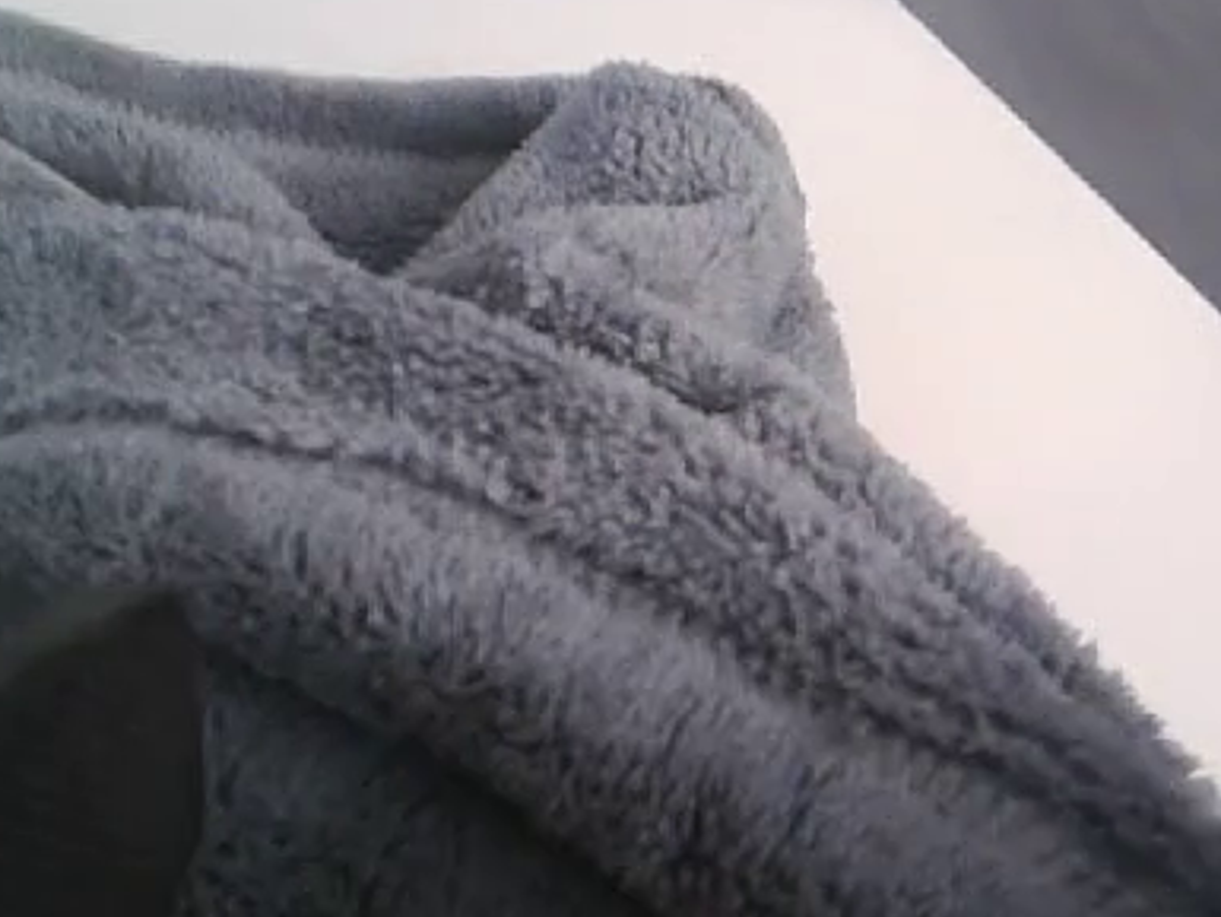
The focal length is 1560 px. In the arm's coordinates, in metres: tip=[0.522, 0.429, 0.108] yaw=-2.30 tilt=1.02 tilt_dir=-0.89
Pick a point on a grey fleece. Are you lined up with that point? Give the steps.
Grey fleece: pixel (664, 782)
Going straight down, the gripper lands at: (801, 825)
Error right in the image ≈ -0.011 m
Error up in the image ≈ 0.003 m
Image right, in the arm's axes = (cos(yaw), sin(yaw)) = (cos(-2.30), sin(-2.30)) = (-0.666, -0.746)
Image up, in the arm's axes = (-sin(yaw), cos(yaw)) = (0.746, -0.666)
Move = error right × image right + error up × image up = -0.011 × (-0.666, -0.746) + 0.003 × (0.746, -0.666) = (0.010, 0.006) m
New position = tip + move = (0.522, 0.429) + (0.010, 0.006) = (0.532, 0.435) m
Length of the move = √(0.010² + 0.006²) = 0.012 m
Lined up (within 0.02 m)? 0.012 < 0.02, so yes
